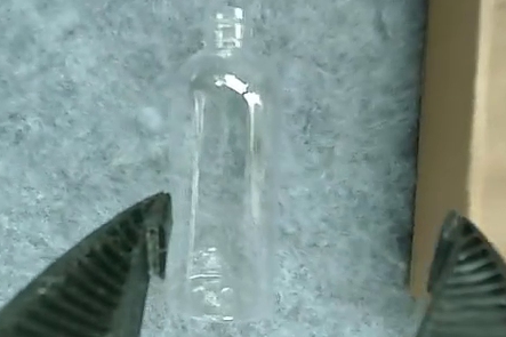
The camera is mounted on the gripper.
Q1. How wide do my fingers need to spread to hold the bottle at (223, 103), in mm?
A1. 43 millimeters wide.

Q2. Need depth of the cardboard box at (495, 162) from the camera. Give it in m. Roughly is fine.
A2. The cardboard box at (495, 162) sits about 0.22 meters away.

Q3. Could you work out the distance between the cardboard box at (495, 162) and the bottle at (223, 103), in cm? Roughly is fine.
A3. approx 12 centimeters

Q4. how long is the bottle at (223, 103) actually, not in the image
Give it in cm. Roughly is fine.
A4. 13 centimeters or so.

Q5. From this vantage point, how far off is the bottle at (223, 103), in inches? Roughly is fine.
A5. 8 inches, roughly.

